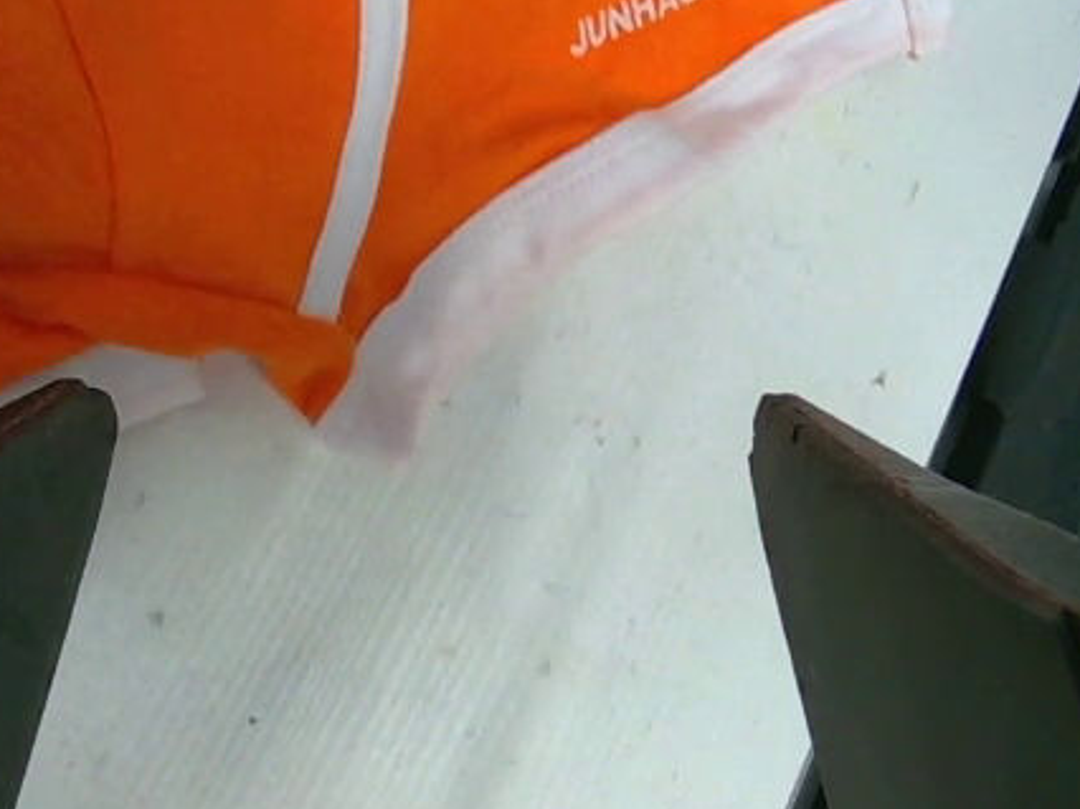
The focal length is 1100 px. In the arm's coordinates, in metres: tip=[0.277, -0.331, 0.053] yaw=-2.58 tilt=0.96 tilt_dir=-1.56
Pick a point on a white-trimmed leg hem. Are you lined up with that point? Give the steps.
White-trimmed leg hem: at (384, 363)
Going straight down, the gripper lands at: (285, 366)
Offset right in the image ~ 0.020 m
Offset up in the image ~ -0.002 m
Image right, in the arm's axes = (cos(yaw), sin(yaw)) = (cos(-2.58), sin(-2.58)) = (-0.846, -0.533)
Image up, in the arm's axes = (-sin(yaw), cos(yaw)) = (0.533, -0.846)
Move = offset right * image right + offset up * image up = 0.020 * (-0.846, -0.533) + (-0.002) * (0.533, -0.846) = (-0.018, -0.009) m
Target = tip + move = (0.277, -0.331) + (-0.018, -0.009) = (0.259, -0.340) m
Length of the move = sqrt((-0.018)**2 + (-0.009)**2) = 0.02012 m
Lined up (within 0.02 m)? 0.02012 >= 0.02, so no
